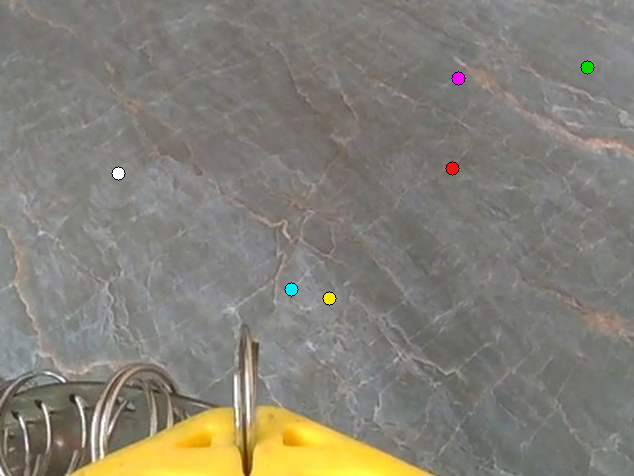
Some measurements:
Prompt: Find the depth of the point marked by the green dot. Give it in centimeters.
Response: approx. 39.0 cm

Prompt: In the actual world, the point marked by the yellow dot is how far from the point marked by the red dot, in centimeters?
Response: approx. 10.5 cm

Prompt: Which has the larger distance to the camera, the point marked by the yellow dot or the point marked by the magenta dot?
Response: the point marked by the magenta dot

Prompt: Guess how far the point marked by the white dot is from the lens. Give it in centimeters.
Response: approx. 32.7 cm

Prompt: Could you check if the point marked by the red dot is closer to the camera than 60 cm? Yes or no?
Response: yes

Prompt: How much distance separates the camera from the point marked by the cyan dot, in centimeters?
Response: approx. 29.0 cm

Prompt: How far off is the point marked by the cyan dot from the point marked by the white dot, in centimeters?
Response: approx. 11.9 cm

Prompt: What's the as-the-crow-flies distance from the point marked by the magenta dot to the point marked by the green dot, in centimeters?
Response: approx. 8.1 cm

